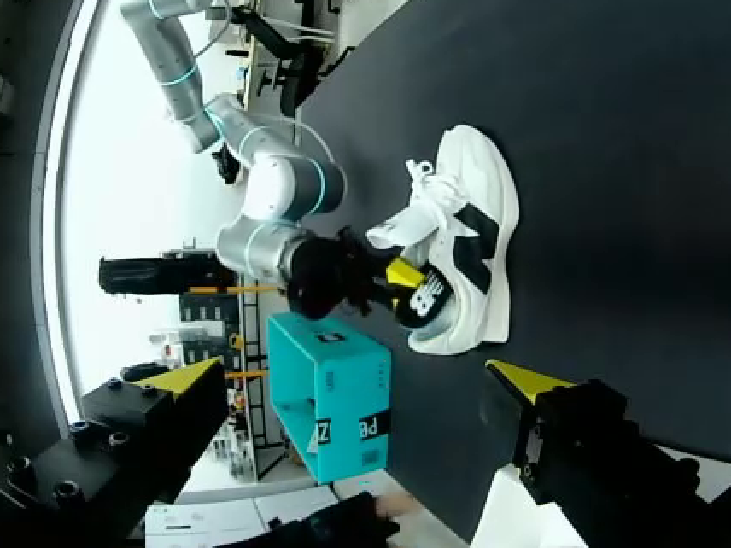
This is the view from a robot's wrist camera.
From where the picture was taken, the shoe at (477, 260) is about 0.40 metres away.
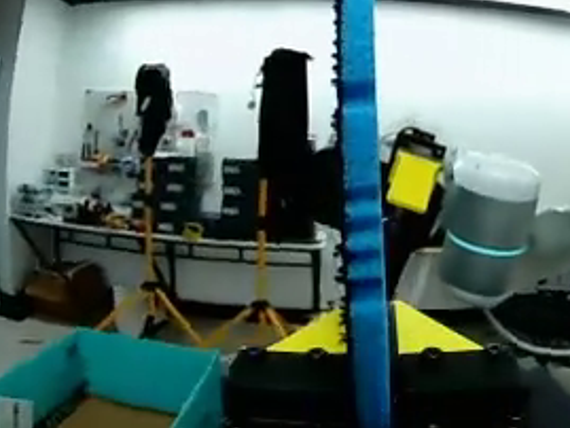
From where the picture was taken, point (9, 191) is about 2.92 metres away.
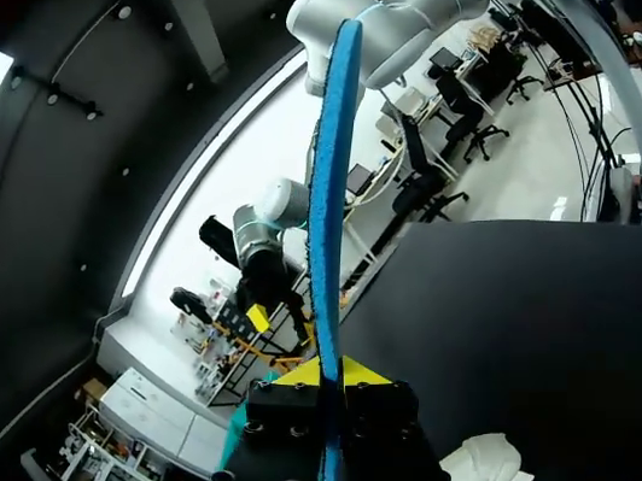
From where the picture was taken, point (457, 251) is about 0.58 metres away.
